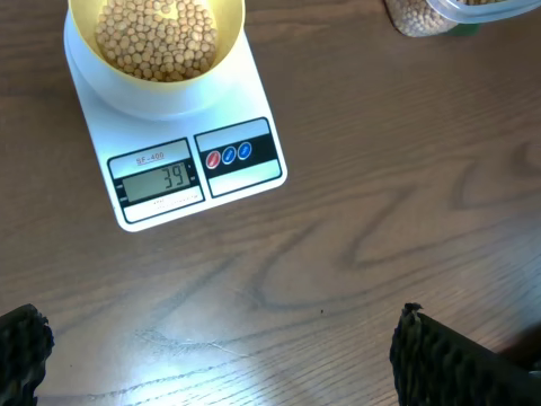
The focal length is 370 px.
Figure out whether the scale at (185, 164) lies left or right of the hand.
Left.
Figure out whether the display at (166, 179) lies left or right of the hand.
Left.
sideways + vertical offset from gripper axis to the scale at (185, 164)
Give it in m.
0.033 m to the left, 0.033 m down.
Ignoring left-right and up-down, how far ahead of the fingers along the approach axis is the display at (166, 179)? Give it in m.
Approximately 0.210 m.
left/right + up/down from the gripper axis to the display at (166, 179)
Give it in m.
0.048 m to the left, 0.044 m down.
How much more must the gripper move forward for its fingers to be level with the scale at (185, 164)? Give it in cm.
Approximately 21.9 cm.
